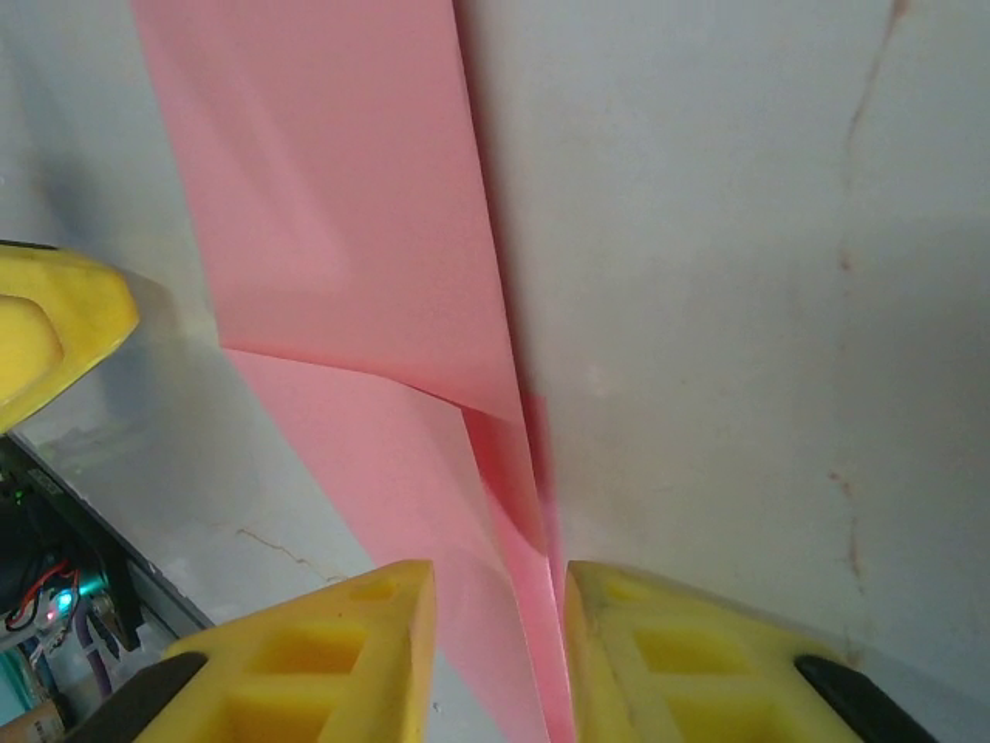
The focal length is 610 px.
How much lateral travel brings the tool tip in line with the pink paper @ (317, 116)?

3.2 cm to the left.

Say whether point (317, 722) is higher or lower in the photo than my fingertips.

Lower.

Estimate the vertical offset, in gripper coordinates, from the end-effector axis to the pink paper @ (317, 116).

6.4 cm up.

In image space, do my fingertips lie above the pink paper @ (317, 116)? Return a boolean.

False.

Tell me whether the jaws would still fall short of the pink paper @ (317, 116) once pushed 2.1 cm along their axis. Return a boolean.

True

